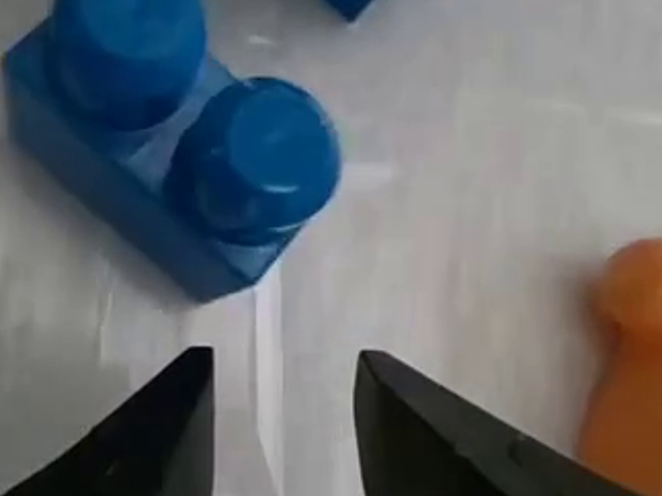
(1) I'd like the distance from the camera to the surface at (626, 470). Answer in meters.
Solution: It's roughly 0.183 meters from the lens.
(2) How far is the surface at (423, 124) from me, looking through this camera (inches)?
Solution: I'd estimate 7.8 inches.
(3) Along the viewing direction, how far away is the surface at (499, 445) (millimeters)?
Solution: Roughly 73 millimeters.
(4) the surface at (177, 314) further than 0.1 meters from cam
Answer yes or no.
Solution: Yes
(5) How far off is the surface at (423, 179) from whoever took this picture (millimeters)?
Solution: The depth is 195 millimeters.
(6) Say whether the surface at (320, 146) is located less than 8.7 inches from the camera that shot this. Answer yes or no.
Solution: Yes
